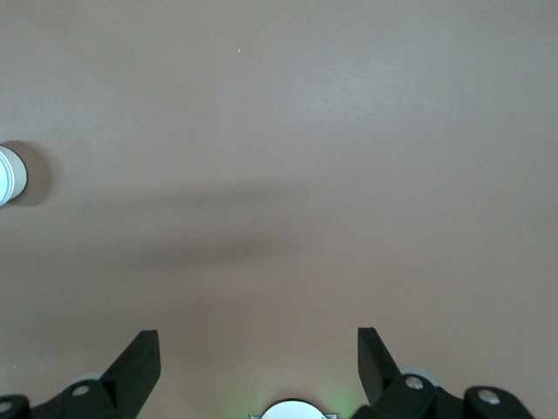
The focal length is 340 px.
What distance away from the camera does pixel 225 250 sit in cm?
63.6

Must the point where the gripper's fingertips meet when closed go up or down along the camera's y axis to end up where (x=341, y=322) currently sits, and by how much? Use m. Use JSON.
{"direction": "down", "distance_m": 0.158}

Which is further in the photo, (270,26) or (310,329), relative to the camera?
(310,329)

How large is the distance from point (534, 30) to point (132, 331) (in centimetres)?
89.8

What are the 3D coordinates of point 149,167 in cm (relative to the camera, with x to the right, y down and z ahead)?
(-23.9, -7.9, 61.1)

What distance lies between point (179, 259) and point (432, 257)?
0.477 metres

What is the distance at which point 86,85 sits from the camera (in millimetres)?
585

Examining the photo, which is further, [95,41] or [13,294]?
[13,294]

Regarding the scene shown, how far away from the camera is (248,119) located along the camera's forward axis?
58.5cm

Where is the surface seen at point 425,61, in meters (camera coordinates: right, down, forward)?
(0.239, -0.247, 0.554)

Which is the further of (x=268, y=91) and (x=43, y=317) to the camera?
(x=43, y=317)

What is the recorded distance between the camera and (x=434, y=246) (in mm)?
618

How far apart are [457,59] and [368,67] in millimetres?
146

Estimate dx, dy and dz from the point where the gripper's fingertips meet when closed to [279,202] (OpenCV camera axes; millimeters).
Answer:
(8, -76, 449)

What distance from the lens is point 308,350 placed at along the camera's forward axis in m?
0.673

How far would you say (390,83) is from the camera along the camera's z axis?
56.3cm

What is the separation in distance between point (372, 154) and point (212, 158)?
0.283m

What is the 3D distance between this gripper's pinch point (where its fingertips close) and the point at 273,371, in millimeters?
588

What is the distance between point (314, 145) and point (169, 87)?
269 mm

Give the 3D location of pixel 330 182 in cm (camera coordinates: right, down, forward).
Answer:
(8.7, -5.1, 60.1)

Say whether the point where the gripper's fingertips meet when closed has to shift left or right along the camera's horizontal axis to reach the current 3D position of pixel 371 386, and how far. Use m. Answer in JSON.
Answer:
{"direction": "right", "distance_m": 0.045}

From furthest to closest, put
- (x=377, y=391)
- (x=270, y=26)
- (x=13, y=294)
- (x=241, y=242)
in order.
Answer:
1. (x=13, y=294)
2. (x=241, y=242)
3. (x=270, y=26)
4. (x=377, y=391)

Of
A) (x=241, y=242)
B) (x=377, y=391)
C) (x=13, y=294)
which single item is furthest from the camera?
(x=13, y=294)

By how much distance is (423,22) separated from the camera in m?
0.542

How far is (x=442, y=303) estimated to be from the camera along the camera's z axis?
25.19 inches

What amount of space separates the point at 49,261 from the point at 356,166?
618 mm

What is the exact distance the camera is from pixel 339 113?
57.6 centimetres
